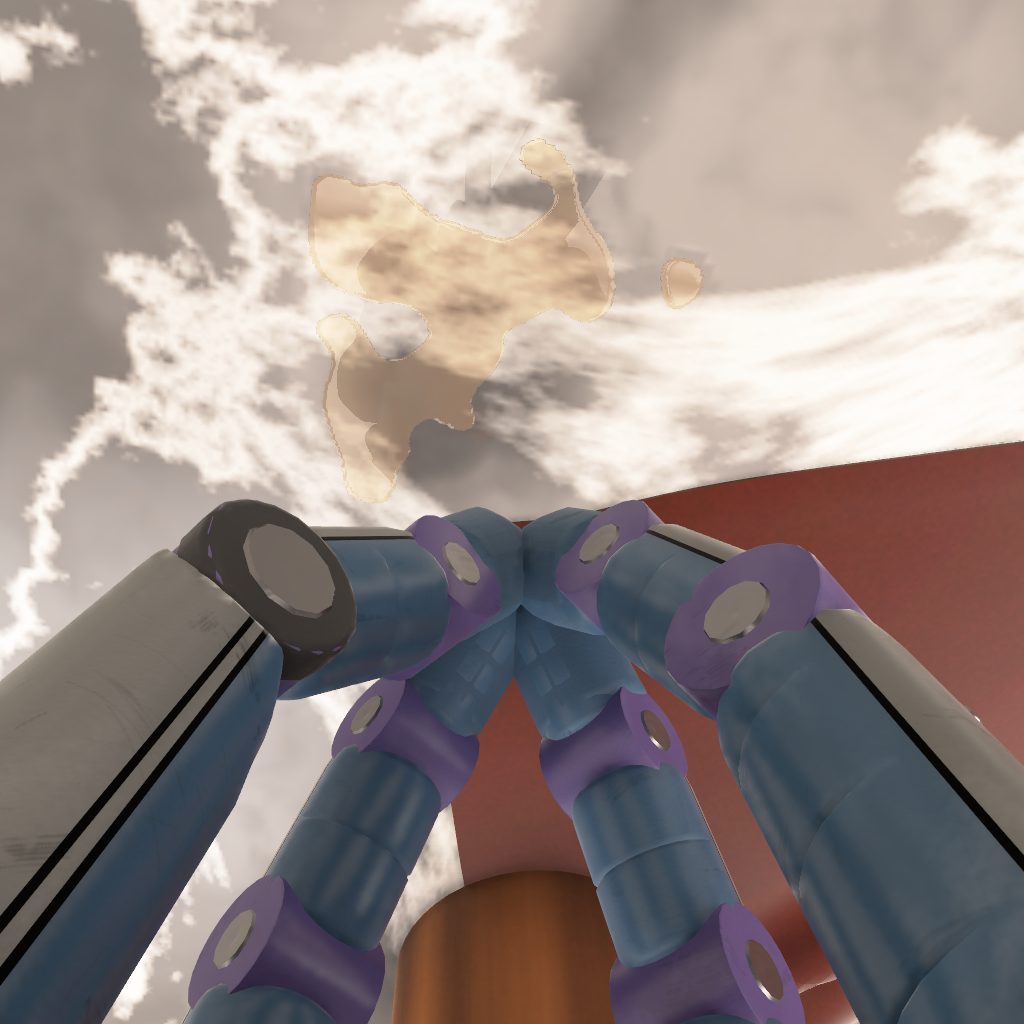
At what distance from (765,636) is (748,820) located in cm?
21.1

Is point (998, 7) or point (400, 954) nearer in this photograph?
point (998, 7)

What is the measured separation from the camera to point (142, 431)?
0.727 feet

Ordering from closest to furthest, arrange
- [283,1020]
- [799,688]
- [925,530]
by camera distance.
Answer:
1. [799,688]
2. [283,1020]
3. [925,530]

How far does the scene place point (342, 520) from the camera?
0.765 feet

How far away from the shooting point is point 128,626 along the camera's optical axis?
7.9 centimetres

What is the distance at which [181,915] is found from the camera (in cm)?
28.8

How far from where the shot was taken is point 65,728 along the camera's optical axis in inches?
2.61

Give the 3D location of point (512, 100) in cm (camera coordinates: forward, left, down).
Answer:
(19.4, 0.0, -9.3)

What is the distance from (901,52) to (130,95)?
0.172 meters

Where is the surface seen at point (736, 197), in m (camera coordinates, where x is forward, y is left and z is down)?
(0.204, -0.053, -0.074)

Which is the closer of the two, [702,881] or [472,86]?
[702,881]

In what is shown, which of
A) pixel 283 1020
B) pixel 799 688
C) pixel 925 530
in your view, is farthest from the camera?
pixel 925 530

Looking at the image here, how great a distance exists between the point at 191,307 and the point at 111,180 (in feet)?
0.105

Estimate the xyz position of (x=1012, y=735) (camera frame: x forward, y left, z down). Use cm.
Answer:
(26.9, -15.6, 7.0)

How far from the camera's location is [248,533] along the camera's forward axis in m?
0.098

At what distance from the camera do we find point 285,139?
195 mm

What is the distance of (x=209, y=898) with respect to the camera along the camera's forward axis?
0.286 m

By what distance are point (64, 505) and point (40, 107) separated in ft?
0.318

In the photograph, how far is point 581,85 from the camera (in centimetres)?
19.3

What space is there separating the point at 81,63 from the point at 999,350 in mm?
228

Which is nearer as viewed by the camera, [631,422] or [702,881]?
[702,881]

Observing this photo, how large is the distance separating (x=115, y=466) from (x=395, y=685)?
115 millimetres
